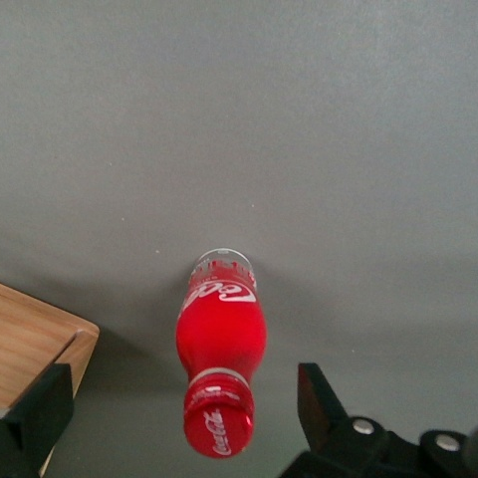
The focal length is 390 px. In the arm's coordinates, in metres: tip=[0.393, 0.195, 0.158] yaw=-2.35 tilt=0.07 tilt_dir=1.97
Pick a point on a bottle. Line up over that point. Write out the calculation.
Bottle: pixel (220, 350)
Spot straight below the gripper: (189, 319)
Error right in the picture: about 0.016 m
Error up in the picture: about -0.006 m
Picture right, in the arm's axes = (cos(yaw), sin(yaw)) = (cos(-2.35), sin(-2.35)) = (-0.703, -0.711)
Picture up, in the arm's axes = (-sin(yaw), cos(yaw)) = (0.711, -0.703)
Move = error right * picture right + error up * picture up = 0.016 * (-0.703, -0.711) + (-0.006) * (0.711, -0.703) = (-0.016, -0.007) m
New position = tip + move = (0.393, 0.195) + (-0.016, -0.007) = (0.377, 0.188) m
Length of the move = sqrt((-0.016)^2 + (-0.007)^2) = 0.017 m
Lined up before moving (within 0.02 m)? 0.017 < 0.02, so yes
